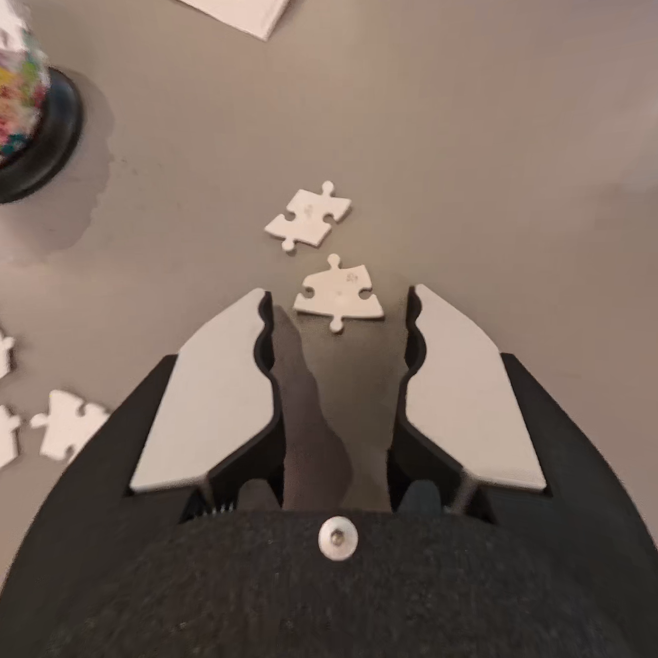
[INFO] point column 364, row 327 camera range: 146 mm
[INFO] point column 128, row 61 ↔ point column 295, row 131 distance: 121 mm
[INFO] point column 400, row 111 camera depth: 159 mm
